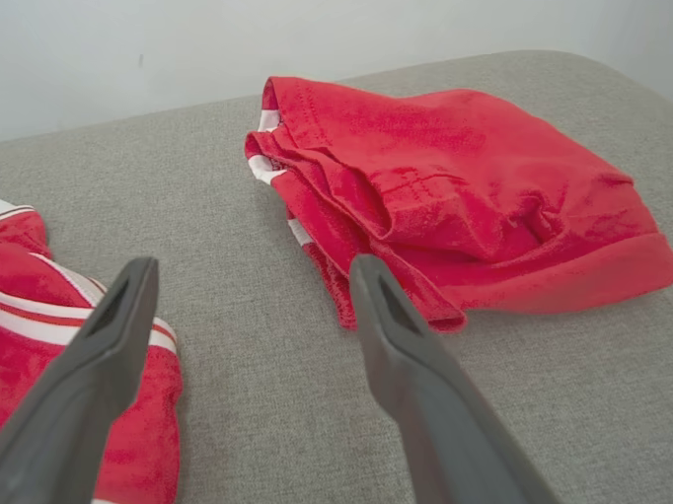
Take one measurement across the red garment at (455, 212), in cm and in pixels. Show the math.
Physical size ≈ 15.5 cm
Opposite edges: (284, 200), (655, 226)
Apparent size = √((655 - 284)² + (226 - 200)²) = 372 px
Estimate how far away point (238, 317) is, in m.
0.218
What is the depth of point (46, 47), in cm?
51.3
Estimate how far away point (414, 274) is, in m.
0.161
